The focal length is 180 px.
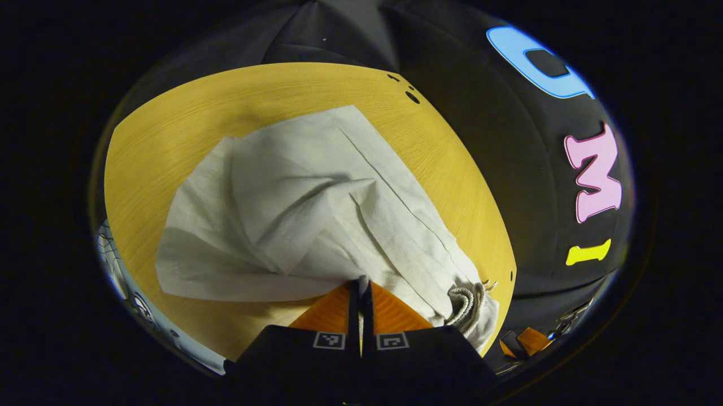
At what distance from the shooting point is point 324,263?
0.130 m

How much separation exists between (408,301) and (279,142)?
0.213m

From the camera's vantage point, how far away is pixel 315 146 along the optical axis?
0.166 m

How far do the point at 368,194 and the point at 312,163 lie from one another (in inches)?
2.51

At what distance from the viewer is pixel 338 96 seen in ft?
0.721

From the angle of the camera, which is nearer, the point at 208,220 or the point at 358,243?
the point at 208,220

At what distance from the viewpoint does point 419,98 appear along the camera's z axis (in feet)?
1.354

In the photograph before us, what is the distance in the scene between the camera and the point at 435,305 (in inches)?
6.57

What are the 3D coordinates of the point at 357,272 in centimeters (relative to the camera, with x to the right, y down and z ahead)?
(-0.3, 6.2, 13.8)

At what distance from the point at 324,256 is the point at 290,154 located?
0.345ft

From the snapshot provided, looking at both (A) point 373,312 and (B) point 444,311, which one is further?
(B) point 444,311

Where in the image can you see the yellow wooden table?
(170, 129)

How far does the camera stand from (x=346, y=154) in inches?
7.26

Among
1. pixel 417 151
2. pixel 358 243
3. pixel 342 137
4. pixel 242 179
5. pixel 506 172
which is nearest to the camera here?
pixel 242 179

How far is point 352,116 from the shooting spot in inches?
8.48

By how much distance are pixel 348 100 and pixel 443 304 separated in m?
0.342

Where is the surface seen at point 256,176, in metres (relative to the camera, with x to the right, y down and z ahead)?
(-0.083, -0.027, 0.125)

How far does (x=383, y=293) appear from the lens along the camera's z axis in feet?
0.378
